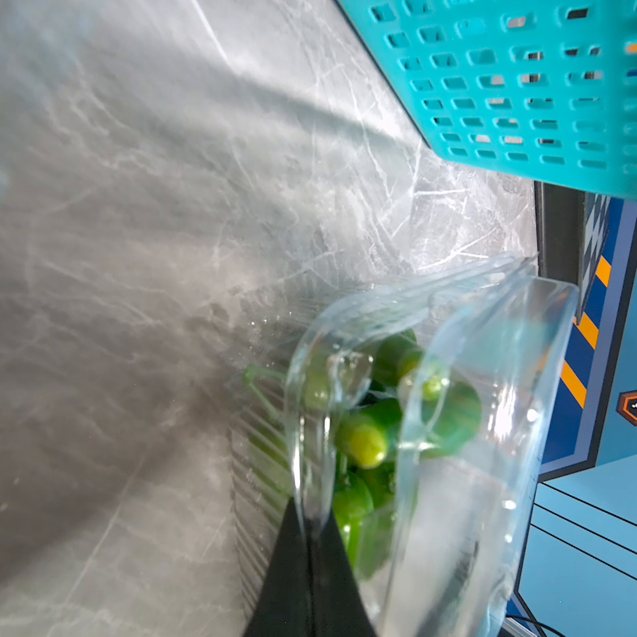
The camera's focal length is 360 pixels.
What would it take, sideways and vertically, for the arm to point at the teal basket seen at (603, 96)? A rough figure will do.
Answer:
right: 9 cm / up: 9 cm
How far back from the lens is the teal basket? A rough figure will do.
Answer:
approximately 10 cm
